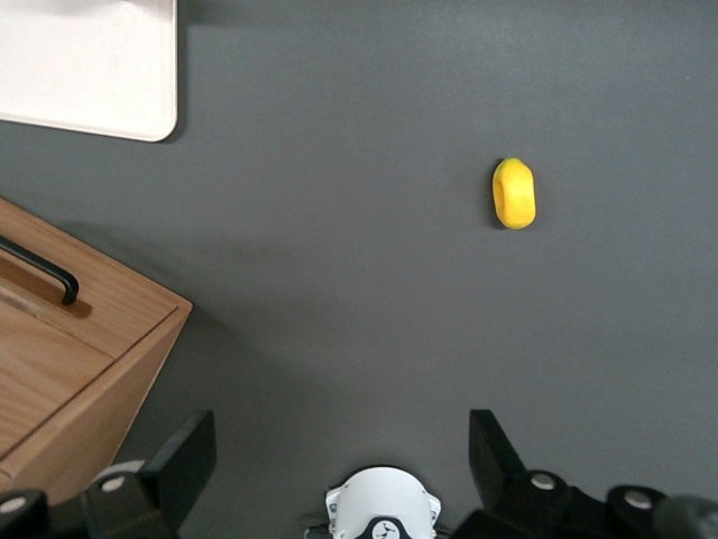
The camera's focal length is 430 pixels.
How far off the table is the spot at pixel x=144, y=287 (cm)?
3 cm
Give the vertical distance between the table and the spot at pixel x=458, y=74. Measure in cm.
0 cm
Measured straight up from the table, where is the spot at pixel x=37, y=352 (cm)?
20 cm
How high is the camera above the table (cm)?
55 cm
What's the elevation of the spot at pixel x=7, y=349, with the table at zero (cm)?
22 cm
